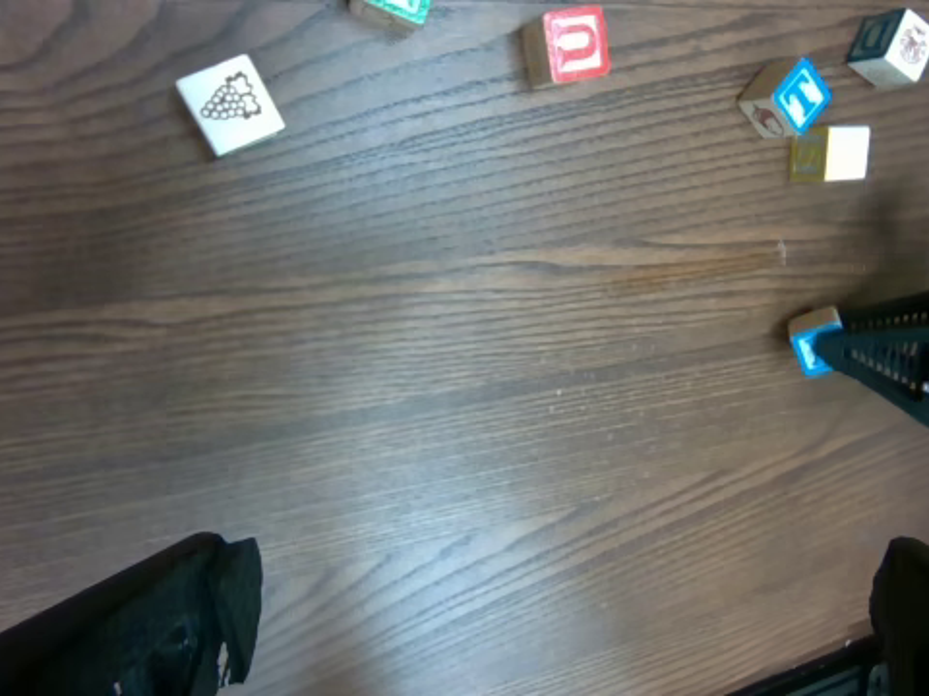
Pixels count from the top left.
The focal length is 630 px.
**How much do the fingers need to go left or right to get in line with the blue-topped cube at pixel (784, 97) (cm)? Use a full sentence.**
To be in line with the blue-topped cube at pixel (784, 97), the fingertips should slide 13.3 cm to the right.

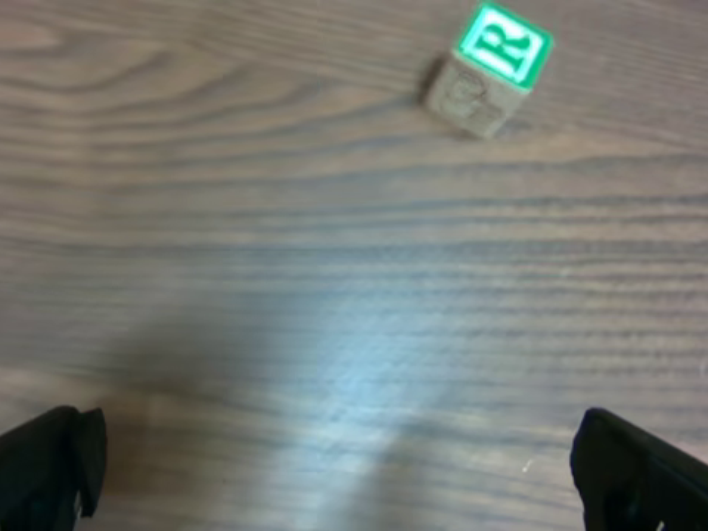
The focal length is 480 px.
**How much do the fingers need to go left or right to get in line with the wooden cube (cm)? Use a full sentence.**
To be in line with the wooden cube, the fingertips should slide 6.0 cm to the right.

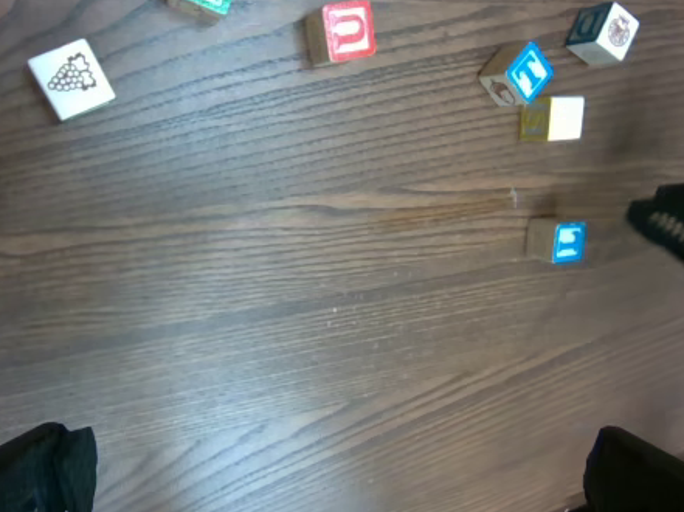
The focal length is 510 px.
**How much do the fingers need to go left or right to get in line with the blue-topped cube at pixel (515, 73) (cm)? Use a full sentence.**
To be in line with the blue-topped cube at pixel (515, 73), the fingertips should slide 13.3 cm to the right.

